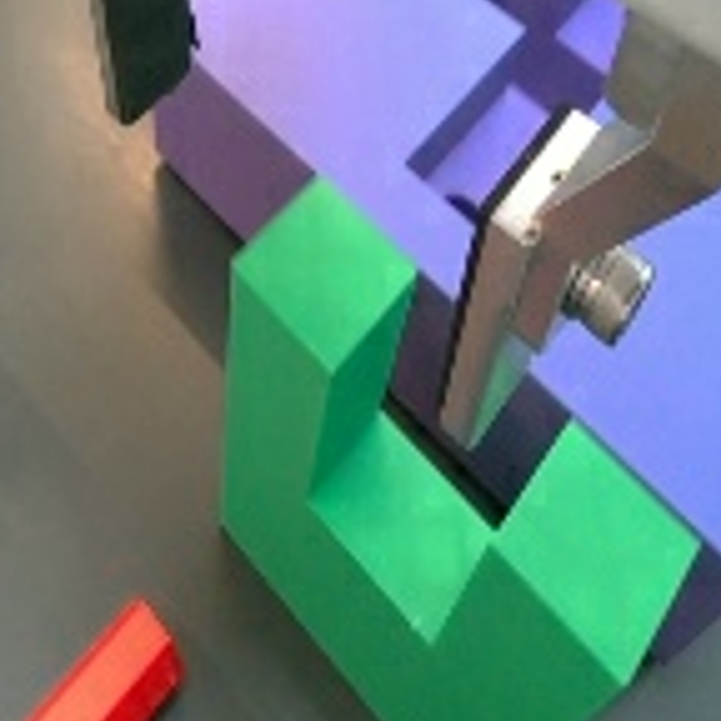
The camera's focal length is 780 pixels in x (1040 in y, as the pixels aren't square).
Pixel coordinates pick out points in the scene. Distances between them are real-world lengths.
[request] Quick check: how far is point column 623, row 368 from point column 713, row 137? Answer in a sentence.
[reply] Taking depth into account, point column 623, row 368 and point column 713, row 137 are 15.4 centimeters apart.
[request] How far is point column 47, row 212 away from point column 187, row 573? Answer in a sentence.
[reply] Going straight from point column 47, row 212 to point column 187, row 573 covers 12.7 centimeters.
[request] Depth of point column 292, row 232 from the viewer? Answer in a sentence.
[reply] The distance between the camera and point column 292, row 232 comes out to 17.7 centimeters.
